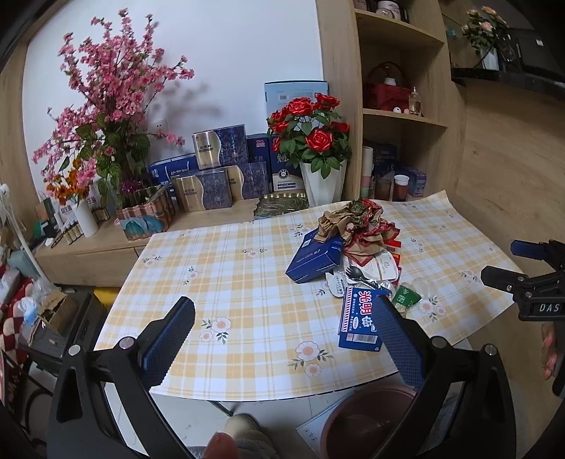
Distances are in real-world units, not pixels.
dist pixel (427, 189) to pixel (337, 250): 76.1 centimeters
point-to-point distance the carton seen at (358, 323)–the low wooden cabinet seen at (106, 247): 101.6 centimeters
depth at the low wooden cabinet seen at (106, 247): 74.8 centimeters
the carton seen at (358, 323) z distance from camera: 32.5 centimeters
